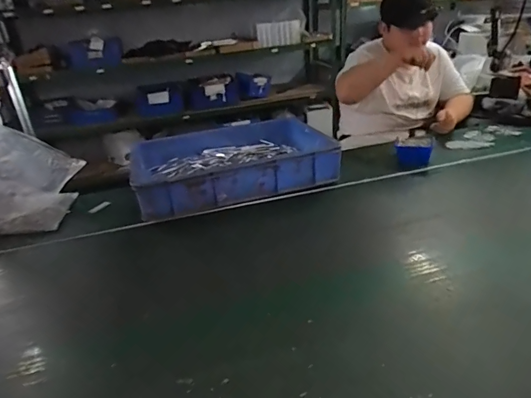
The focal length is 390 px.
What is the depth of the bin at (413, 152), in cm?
129.9
